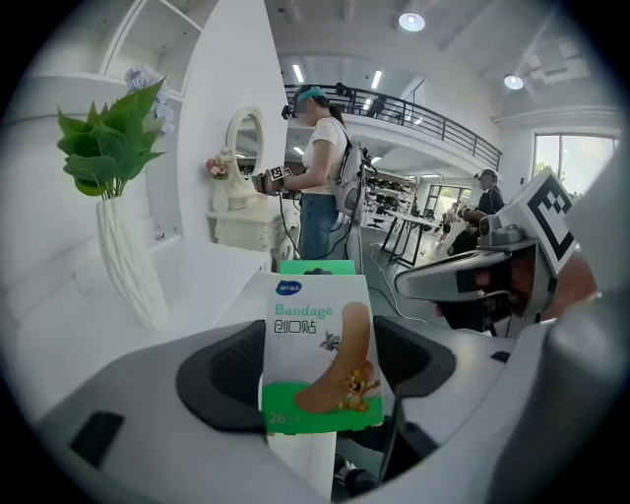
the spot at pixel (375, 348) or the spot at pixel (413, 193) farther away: The spot at pixel (413, 193)
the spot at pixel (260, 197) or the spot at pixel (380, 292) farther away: The spot at pixel (380, 292)
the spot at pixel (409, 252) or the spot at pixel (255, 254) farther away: The spot at pixel (409, 252)
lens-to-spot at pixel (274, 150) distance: 1.55m
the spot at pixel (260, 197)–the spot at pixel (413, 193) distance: 4.16m
